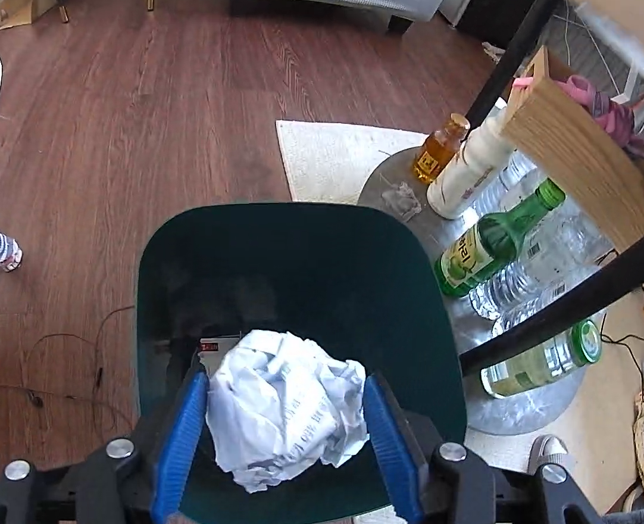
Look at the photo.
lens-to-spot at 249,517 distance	184 mm.
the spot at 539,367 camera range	330 mm.
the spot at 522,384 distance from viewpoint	357 mm.
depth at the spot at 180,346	413 mm.
